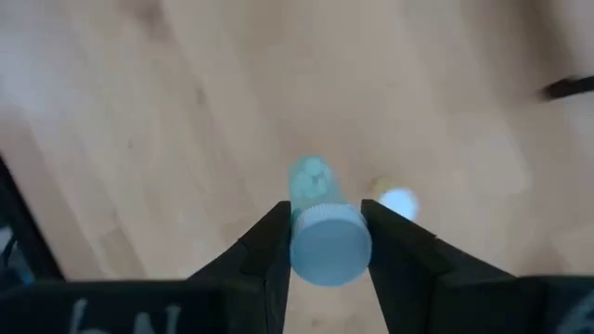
Prompt: What's the straight distance from the spot at x=16, y=215 over to the small green bottle near x=319, y=231? I need it in cm. Just the number.
Response: 39.6

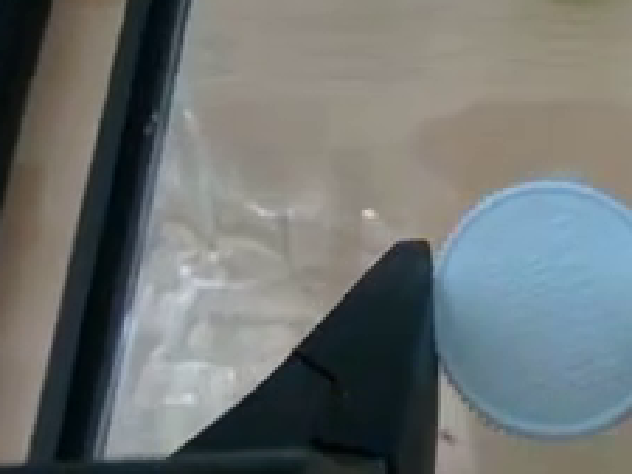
Prompt: What's the straight distance from the spot at x=85, y=253 over to the white-capped bottle near x=549, y=309? I need it in cm. Just the number.
Response: 13.3

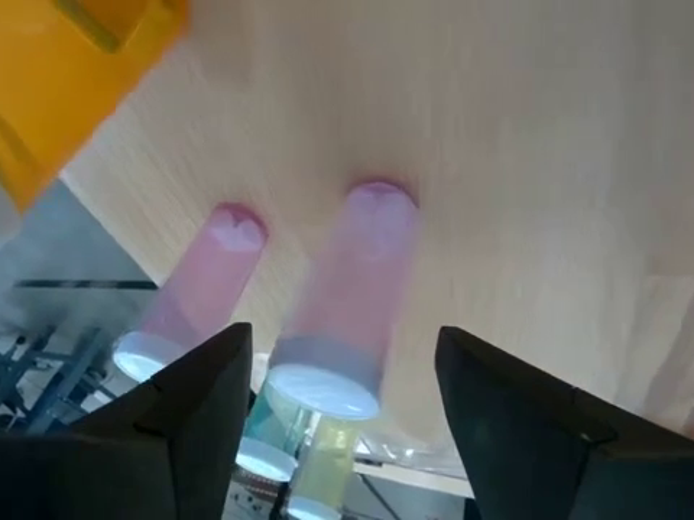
Prompt: What's the straight distance from the light-wood shelf near x=563, y=145 over to the spot at x=379, y=29? I need it in cm. Just the number.
Response: 5.0

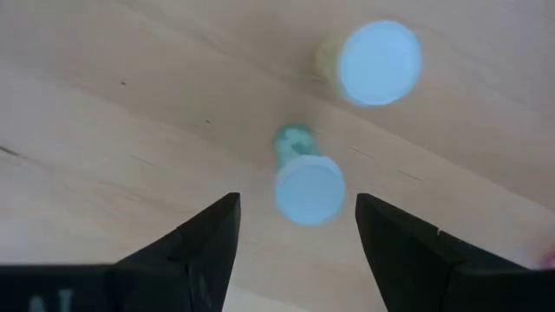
Prompt: What's the straight distance from the yellowish bottle near x=373, y=63 over to the spot at x=467, y=196? I need it in cm. Just the number.
Response: 13.7

